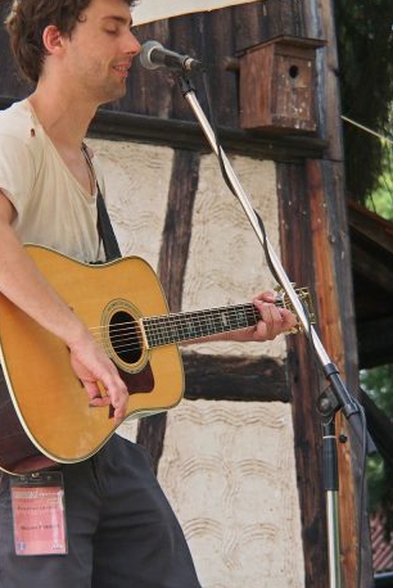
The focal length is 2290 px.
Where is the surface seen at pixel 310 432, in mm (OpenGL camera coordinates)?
(434, -527, -8741)

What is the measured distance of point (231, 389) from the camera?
8.55 meters

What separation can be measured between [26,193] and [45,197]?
161 millimetres

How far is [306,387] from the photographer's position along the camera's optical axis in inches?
347

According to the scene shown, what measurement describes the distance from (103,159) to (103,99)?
2.90 metres

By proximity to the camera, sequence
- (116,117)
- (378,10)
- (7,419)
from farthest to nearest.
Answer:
(378,10) > (116,117) > (7,419)

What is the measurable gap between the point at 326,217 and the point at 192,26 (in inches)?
36.7

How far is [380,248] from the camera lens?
12.2 meters

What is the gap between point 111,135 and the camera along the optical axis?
27.6ft

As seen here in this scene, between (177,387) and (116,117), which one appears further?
(116,117)

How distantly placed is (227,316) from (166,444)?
248cm

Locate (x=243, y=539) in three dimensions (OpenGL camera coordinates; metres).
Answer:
(0.17, -0.90, -8.40)

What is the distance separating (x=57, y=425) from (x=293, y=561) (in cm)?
378

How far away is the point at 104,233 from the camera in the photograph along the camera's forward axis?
18.2 ft

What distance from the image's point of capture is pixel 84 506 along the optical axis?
4991 millimetres

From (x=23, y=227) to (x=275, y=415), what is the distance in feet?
11.9

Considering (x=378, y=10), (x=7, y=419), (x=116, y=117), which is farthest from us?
(x=378, y=10)

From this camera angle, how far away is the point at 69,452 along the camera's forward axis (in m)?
4.89

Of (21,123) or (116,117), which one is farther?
(116,117)

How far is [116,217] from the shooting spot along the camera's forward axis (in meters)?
8.31

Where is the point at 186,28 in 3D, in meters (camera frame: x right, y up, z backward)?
(-0.04, 1.03, -8.92)

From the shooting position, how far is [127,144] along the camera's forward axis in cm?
847

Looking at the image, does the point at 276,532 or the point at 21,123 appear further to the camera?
the point at 276,532
